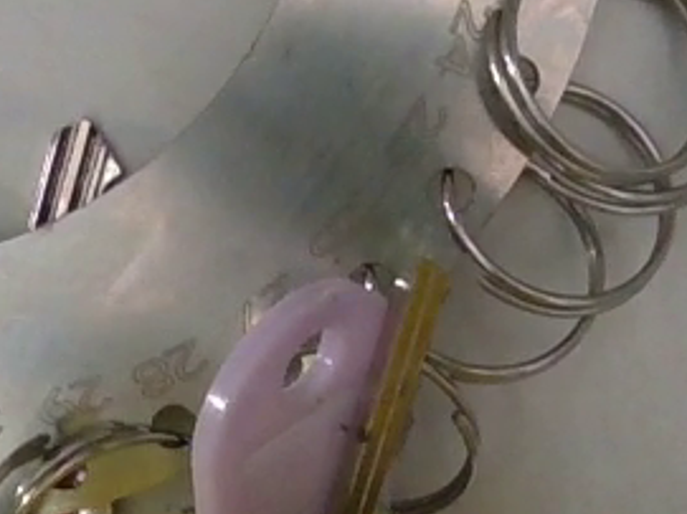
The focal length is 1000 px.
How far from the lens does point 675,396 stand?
10.5 centimetres

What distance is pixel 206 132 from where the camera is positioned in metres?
0.10

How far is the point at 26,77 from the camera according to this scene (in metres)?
0.10

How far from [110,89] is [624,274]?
0.180 feet

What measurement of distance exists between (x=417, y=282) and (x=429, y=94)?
20mm

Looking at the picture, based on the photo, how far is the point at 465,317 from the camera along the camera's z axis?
0.335 feet

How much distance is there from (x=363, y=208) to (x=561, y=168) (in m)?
0.02

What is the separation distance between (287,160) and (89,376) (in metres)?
0.03

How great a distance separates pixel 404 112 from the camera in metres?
0.10

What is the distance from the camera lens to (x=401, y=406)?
0.09 metres

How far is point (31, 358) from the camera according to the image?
0.332 ft

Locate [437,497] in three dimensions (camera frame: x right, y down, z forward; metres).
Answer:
(0.009, 0.024, 0.104)

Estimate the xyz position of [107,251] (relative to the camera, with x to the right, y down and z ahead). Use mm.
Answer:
(-24, -1, 100)

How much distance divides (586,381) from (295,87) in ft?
0.14

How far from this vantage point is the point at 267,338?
8.2cm

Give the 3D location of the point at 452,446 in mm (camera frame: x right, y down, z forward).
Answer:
(11, 19, 104)

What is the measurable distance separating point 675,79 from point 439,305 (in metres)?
0.03

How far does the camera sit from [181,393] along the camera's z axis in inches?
4.01
